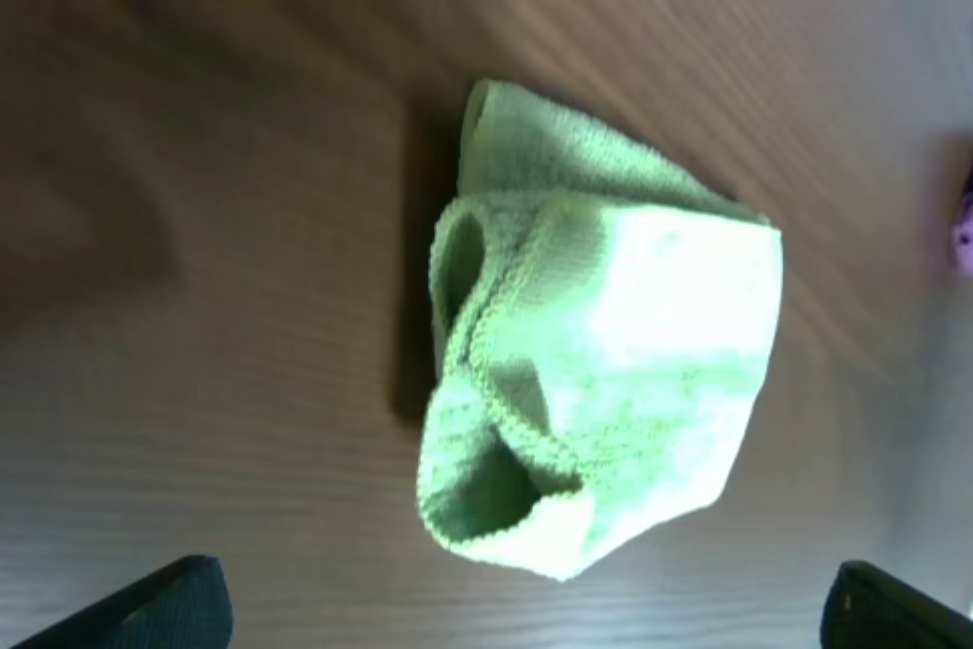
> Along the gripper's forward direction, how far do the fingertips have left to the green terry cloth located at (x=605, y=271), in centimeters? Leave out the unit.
9.8
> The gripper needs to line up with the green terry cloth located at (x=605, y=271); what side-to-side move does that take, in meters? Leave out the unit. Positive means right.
0.024
